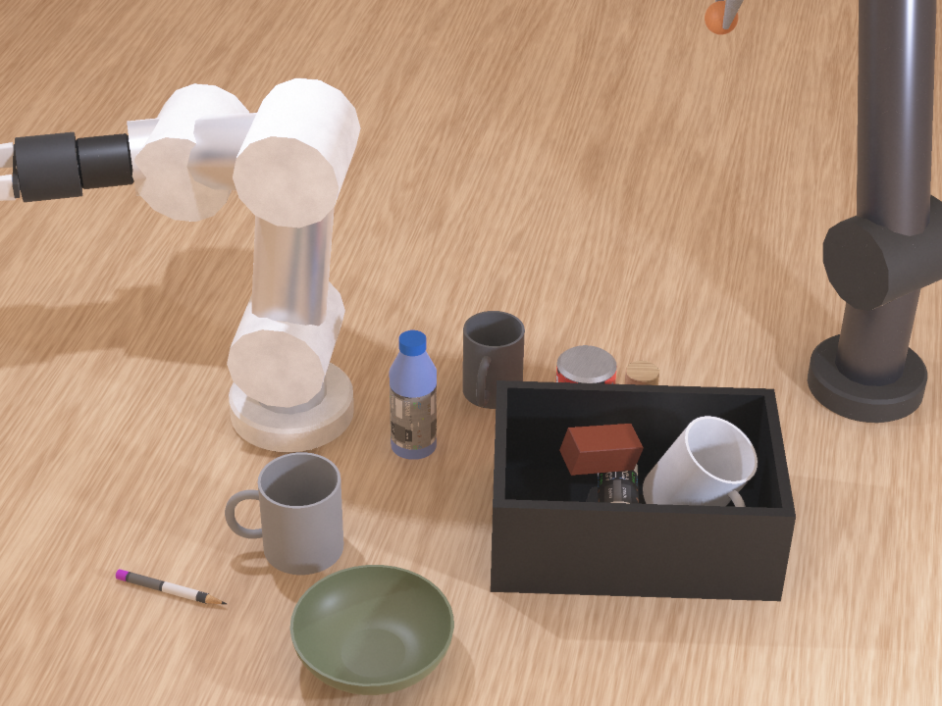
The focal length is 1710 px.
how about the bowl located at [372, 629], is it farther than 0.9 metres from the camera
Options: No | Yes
Yes
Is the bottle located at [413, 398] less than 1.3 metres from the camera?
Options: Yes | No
No
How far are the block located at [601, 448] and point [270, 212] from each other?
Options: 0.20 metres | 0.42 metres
0.42 metres
